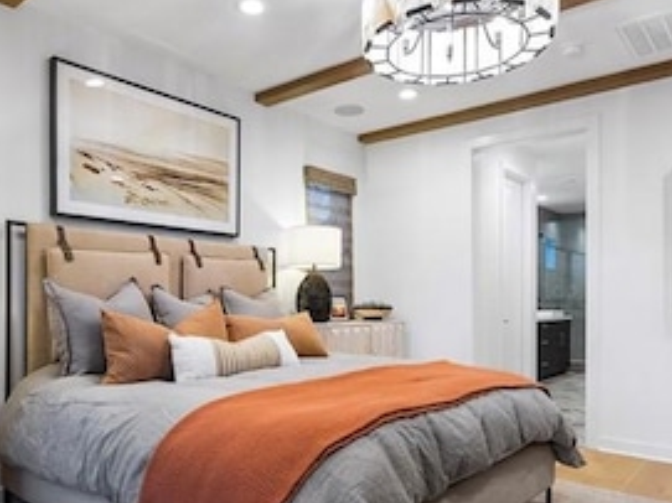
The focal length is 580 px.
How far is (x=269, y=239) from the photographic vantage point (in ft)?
15.2

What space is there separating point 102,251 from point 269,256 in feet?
4.90

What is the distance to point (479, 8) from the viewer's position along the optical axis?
82.1 inches

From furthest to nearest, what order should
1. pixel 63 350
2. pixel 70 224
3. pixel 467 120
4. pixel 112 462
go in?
pixel 467 120, pixel 70 224, pixel 63 350, pixel 112 462

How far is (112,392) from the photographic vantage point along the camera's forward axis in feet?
7.47

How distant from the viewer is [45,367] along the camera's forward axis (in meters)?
2.88

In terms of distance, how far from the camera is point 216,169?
415 cm

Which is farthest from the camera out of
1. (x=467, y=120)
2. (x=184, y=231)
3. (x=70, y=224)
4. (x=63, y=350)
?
(x=467, y=120)

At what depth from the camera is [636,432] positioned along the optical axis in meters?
4.12

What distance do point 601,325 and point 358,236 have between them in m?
2.23

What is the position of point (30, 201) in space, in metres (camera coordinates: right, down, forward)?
(-1.70, -0.26, 3.15)

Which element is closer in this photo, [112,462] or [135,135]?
[112,462]

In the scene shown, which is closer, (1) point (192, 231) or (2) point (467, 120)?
(1) point (192, 231)

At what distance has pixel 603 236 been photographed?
4.36 meters

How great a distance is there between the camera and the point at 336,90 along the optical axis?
453 centimetres

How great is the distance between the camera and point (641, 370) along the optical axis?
4.15 meters

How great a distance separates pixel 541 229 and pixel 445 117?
14.7 ft

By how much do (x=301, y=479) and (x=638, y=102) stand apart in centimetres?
389

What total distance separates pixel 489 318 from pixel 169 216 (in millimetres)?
2987

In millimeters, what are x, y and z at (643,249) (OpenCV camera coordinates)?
(2093, 14, 4213)

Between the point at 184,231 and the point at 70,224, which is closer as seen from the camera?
the point at 70,224

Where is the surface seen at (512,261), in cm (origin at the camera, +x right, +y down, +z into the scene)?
(168, 14, 584)

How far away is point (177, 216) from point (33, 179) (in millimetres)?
924
